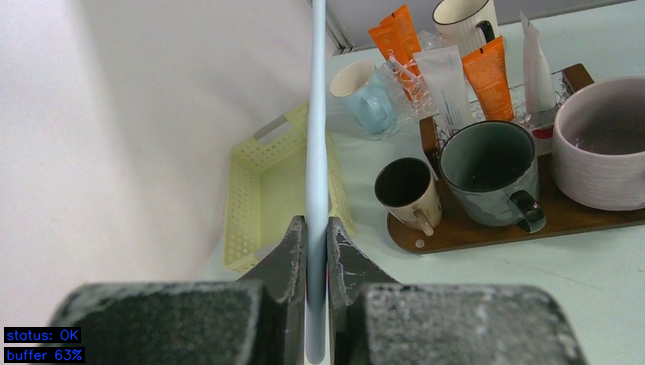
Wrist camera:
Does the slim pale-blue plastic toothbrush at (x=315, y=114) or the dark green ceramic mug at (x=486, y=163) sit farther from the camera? Looks like the dark green ceramic mug.
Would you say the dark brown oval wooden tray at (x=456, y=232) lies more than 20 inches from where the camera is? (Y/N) N
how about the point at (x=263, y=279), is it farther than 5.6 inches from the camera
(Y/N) N
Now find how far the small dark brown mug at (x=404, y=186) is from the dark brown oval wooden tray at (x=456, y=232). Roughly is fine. I get 3 inches.
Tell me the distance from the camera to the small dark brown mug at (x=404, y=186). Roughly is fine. Roughly 16 inches.
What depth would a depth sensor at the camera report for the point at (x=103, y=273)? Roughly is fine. Roughly 22 inches.
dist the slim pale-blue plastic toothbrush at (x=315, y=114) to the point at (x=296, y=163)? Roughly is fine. Around 22 inches, point to point.
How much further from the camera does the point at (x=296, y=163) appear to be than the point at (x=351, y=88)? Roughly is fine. 4 inches farther.
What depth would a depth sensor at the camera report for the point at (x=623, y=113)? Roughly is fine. Roughly 12 inches from the viewpoint.
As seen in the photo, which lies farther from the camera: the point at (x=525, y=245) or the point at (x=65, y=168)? It would be the point at (x=65, y=168).
